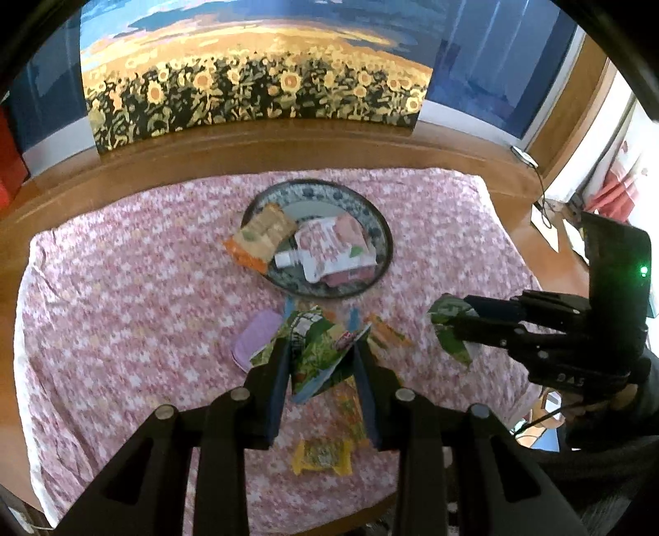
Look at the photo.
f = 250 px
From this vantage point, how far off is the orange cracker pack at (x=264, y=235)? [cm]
24
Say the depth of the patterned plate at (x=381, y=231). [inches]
12
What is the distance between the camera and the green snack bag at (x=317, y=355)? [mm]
110
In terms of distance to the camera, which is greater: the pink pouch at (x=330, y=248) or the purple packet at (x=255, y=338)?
pink pouch
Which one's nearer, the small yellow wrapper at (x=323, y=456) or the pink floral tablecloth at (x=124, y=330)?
small yellow wrapper
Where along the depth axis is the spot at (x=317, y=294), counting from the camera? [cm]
25
